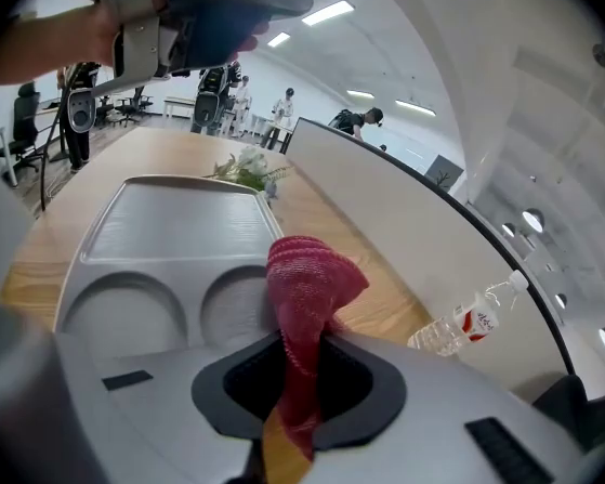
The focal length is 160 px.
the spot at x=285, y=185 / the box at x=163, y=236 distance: 47.3 centimetres
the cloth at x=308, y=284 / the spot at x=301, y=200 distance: 44.4 centimetres
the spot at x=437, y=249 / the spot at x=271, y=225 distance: 41.0 centimetres
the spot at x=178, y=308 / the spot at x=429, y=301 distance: 50.6 centimetres
